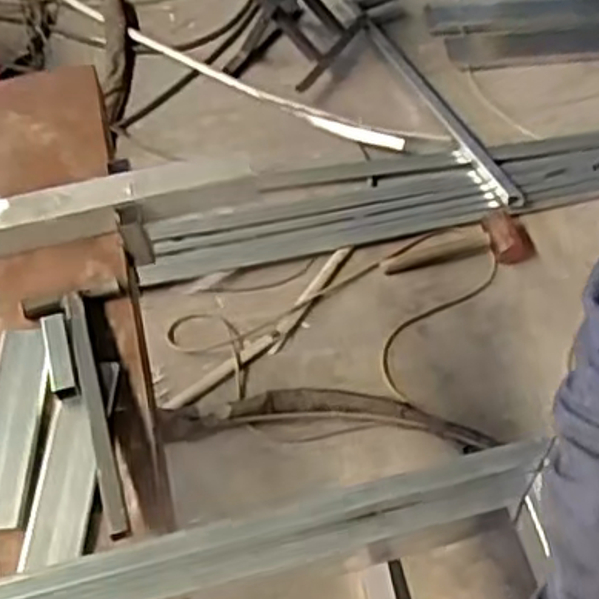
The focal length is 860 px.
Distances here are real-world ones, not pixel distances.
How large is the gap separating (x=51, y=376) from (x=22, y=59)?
56.28 inches

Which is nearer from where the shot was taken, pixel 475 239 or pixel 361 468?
pixel 361 468

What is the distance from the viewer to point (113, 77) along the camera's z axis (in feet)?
6.598

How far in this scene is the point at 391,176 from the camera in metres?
1.789

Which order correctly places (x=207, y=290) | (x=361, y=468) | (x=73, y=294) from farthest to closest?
(x=207, y=290) → (x=361, y=468) → (x=73, y=294)

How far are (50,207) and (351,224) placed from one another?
2.994 ft

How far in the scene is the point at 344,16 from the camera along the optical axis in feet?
7.292

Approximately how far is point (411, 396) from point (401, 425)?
6.2cm

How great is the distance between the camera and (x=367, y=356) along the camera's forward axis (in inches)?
61.82

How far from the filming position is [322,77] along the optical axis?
1.930 meters

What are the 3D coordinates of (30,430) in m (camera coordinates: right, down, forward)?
(-0.241, 0.118, 0.792)

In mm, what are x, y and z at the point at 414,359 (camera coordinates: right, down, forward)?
(211, 110, 1551)

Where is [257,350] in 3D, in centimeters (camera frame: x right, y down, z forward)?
(-7.5, 9.4, 158.7)

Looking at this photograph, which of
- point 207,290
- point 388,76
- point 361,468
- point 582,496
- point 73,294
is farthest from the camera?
point 388,76

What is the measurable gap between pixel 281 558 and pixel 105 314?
0.331 m

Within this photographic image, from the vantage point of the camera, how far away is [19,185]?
95.4 centimetres

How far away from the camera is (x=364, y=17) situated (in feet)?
6.712

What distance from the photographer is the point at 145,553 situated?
0.621 m

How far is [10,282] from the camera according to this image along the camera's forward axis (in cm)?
88.7

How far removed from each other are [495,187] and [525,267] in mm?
203

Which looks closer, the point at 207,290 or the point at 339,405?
the point at 339,405

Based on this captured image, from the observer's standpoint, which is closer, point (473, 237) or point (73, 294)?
point (73, 294)

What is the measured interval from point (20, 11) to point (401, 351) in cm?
135.2
